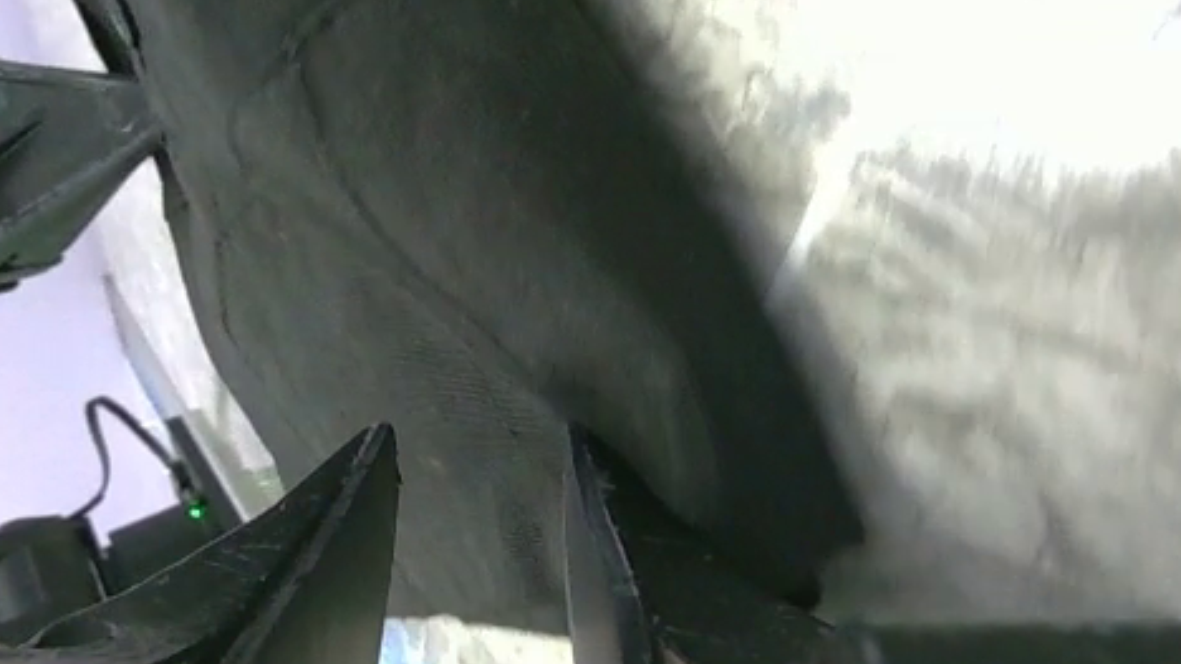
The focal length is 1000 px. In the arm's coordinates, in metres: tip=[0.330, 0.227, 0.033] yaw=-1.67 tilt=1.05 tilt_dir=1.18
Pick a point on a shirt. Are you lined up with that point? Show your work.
Shirt: pixel (417, 183)
Going straight down, the gripper lands at: (530, 429)
Gap right in the picture ≈ -0.018 m
Gap up in the picture ≈ 0.036 m
Picture right, in the arm's axes = (cos(yaw), sin(yaw)) = (cos(-1.67), sin(-1.67)) = (-0.099, -0.995)
Picture up, in the arm's axes = (-sin(yaw), cos(yaw)) = (0.995, -0.099)
Move = gap right × picture right + gap up × picture up = -0.018 × (-0.099, -0.995) + 0.036 × (0.995, -0.099) = (0.038, 0.014) m
Goal = tip + move = (0.330, 0.227) + (0.038, 0.014) = (0.368, 0.241) m
Distance to move = √(0.038² + 0.014²) = 0.040 m
Lined up (within 0.02 m)? 0.040 ≥ 0.02, so no
